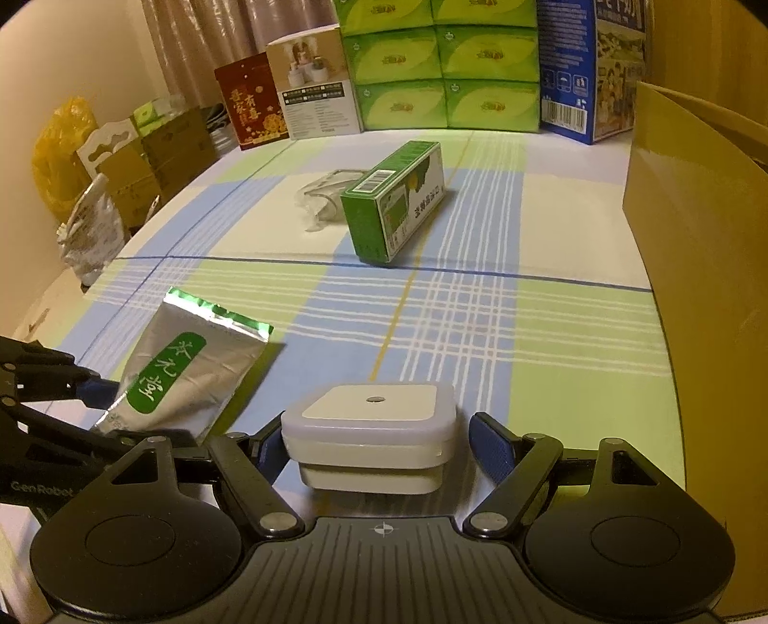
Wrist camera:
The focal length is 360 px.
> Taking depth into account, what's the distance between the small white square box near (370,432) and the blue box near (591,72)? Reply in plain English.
The actual distance between the small white square box near (370,432) and the blue box near (591,72) is close to 18.8 inches.
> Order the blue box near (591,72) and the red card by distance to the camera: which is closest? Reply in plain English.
Comparing how far the blue box near (591,72) and the red card are from the camera, the nearer is the blue box.
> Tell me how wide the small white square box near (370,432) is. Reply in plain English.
The true width of the small white square box near (370,432) is 2.0 inches.
